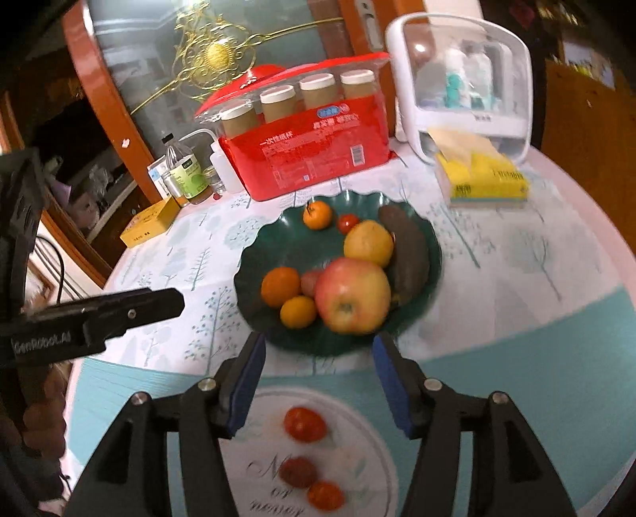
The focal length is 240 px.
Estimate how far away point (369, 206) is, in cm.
32.5
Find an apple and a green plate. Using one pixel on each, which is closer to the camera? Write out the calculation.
Apple: pixel (352, 295), depth ≈ 19.4 cm
Green plate: pixel (283, 243), depth ≈ 33.5 cm
Depths: 19.4 < 33.5
Closer: apple
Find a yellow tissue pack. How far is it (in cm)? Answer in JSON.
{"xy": [155, 219], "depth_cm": 48.8}
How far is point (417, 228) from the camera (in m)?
0.24
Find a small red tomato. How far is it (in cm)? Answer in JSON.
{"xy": [303, 424], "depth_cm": 16.6}
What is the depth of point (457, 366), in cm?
18.2
